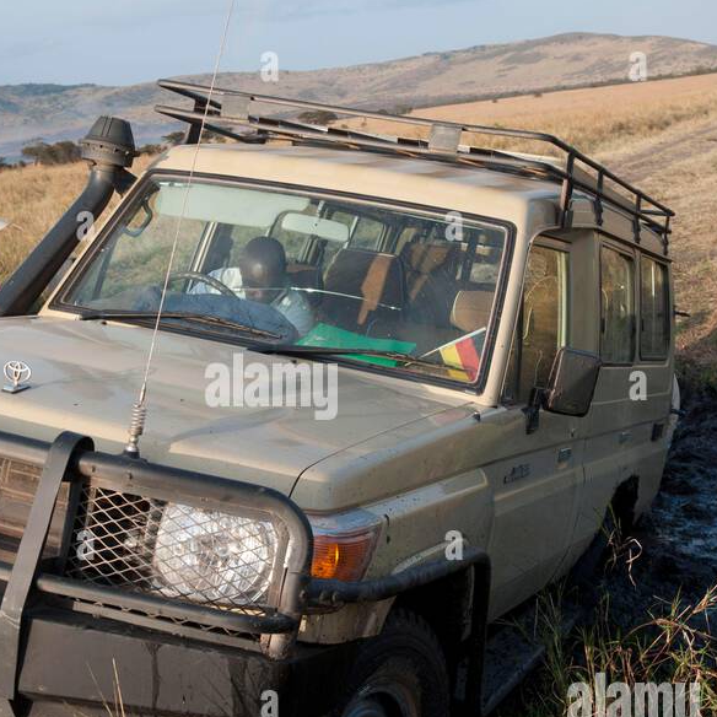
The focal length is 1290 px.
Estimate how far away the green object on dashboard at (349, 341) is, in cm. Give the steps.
Opposite edges: (308, 331), (408, 356)
Actual size ≈ 34.6 cm
Size in the image = √((408 − 308)² + (356 − 331)²) = 103 px
Distance from the camera = focal length × actual size ÷ size in the image = 1290 × 34.6 ÷ 103 = 433.3 cm
